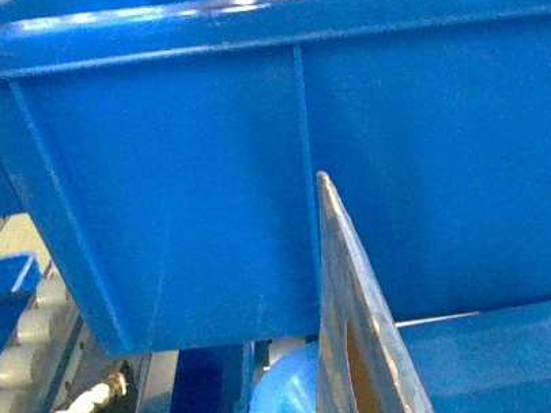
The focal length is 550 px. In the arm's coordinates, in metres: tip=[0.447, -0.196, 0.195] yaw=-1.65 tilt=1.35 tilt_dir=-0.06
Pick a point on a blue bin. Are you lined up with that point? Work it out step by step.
Blue bin: pixel (520, 125)
Going straight down, the gripper lands at: (365, 374)
Gap right in the picture ≈ 0.072 m
Gap up in the picture ≈ 0.138 m
Picture right, in the arm's axes = (cos(yaw), sin(yaw)) = (cos(-1.65), sin(-1.65)) = (-0.079, -0.997)
Picture up, in the arm's axes = (-sin(yaw), cos(yaw)) = (0.997, -0.079)
Move = gap right * picture right + gap up * picture up = 0.072 * (-0.079, -0.997) + 0.138 * (0.997, -0.079) = (0.132, -0.083) m
Target = tip + move = (0.447, -0.196) + (0.132, -0.083) = (0.579, -0.279) m
Length of the move = sqrt(0.132^2 + (-0.083)^2) = 0.156 m
Lined up (within 0.02 m)? 0.156 >= 0.02, so no
